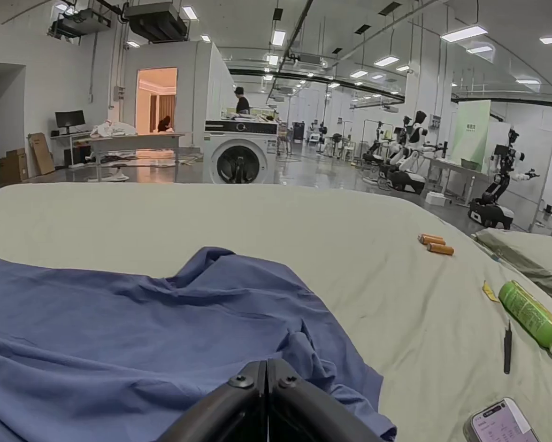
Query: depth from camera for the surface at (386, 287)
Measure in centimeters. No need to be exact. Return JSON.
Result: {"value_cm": 41}
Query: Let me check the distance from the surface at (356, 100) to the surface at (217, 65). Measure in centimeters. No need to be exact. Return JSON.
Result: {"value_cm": 414}
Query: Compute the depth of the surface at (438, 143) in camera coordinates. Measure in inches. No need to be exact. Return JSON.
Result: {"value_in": 240}
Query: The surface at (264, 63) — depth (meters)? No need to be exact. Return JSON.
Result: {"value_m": 7.43}
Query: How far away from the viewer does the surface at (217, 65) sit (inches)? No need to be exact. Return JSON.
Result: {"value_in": 262}
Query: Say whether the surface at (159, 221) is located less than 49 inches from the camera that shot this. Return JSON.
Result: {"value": true}
